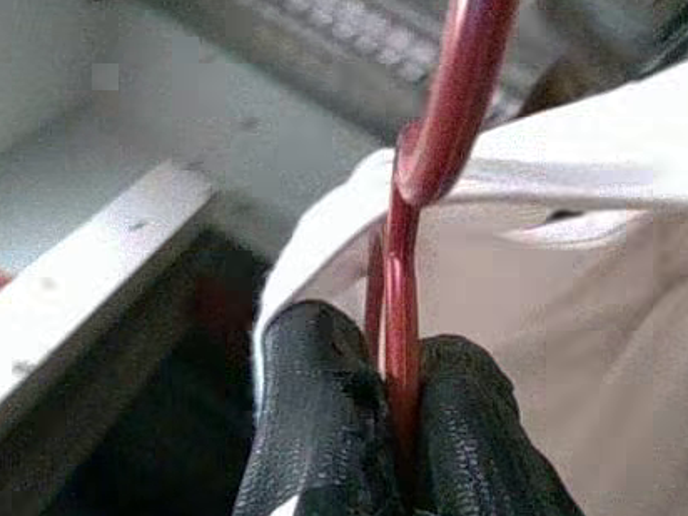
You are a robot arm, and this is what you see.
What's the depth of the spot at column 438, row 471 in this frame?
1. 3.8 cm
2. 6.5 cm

2

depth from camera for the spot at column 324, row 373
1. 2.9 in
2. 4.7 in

1

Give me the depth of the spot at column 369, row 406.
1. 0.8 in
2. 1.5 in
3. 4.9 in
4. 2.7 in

4

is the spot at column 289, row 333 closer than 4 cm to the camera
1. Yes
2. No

2

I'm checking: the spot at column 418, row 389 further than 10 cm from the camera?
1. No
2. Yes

1

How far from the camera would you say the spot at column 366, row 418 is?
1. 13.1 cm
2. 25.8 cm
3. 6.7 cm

3

